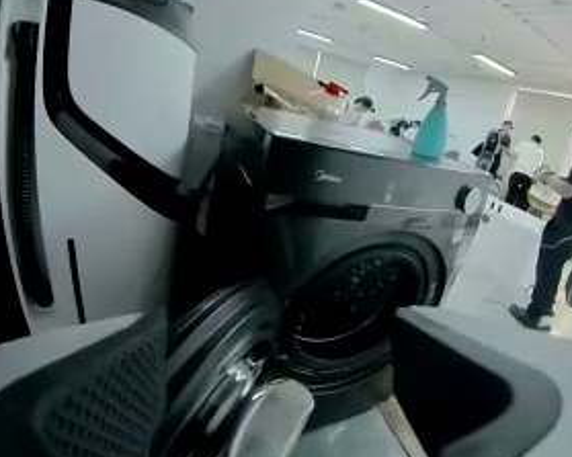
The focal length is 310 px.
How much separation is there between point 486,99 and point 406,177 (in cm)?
685.9

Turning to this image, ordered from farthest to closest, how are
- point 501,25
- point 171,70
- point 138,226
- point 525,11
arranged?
point 501,25
point 525,11
point 138,226
point 171,70

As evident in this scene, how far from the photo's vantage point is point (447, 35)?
167.03 inches

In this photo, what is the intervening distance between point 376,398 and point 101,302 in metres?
0.857

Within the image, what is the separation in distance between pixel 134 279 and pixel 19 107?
0.402 m

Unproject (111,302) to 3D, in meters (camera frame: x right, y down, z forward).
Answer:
(-0.368, 0.169, 0.621)

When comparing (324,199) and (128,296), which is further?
(128,296)

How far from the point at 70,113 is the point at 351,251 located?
0.562 meters

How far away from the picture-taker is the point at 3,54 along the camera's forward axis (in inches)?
12.61

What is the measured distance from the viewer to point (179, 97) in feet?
1.840

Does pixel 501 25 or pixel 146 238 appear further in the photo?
pixel 501 25

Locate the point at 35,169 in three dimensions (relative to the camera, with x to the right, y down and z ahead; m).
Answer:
(-0.415, -0.081, 0.425)

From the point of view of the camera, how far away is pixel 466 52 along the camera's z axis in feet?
15.109

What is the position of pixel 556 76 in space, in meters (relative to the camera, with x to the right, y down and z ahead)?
(4.804, -2.419, 3.966)

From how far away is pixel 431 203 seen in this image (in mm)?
620

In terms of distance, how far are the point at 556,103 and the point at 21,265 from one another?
23.518 ft

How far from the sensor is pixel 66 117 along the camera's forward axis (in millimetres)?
420

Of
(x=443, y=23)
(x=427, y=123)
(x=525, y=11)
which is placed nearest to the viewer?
(x=427, y=123)

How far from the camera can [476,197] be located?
2.160ft

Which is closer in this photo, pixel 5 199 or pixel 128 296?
pixel 5 199

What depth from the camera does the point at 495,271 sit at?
2482 millimetres

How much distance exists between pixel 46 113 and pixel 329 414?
3.370 feet

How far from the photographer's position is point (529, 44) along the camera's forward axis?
3.364 m
